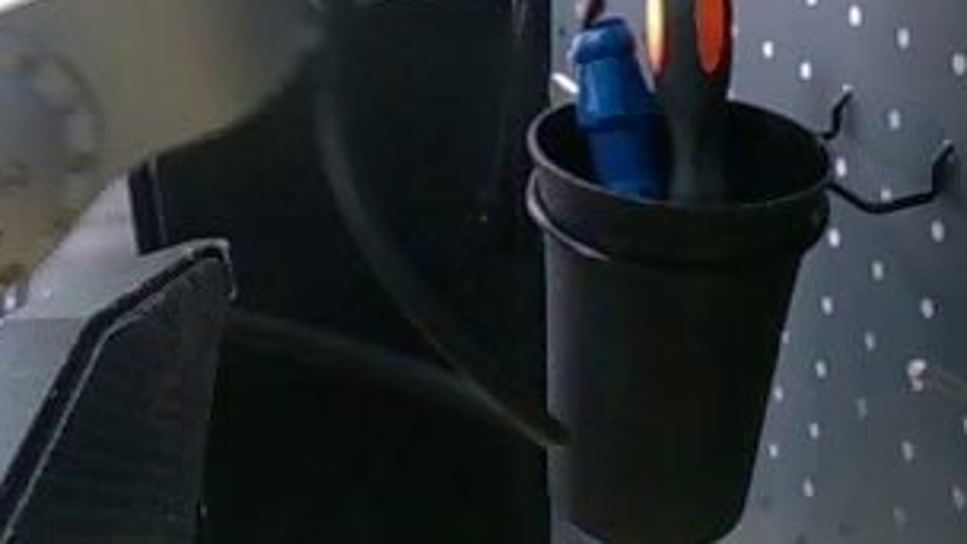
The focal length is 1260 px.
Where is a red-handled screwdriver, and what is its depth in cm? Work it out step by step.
Location: (688, 4)
Opposite edges: (650, 58), (730, 58)
Apparent size = 730 - 650 = 80 px
Real size ≈ 2.3 cm
Distance = focal length * real size / apparent size = 1260 * 2.3 / 80 = 36.2 cm
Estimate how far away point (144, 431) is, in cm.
8.5
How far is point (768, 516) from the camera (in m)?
0.47
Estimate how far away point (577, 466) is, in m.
0.36
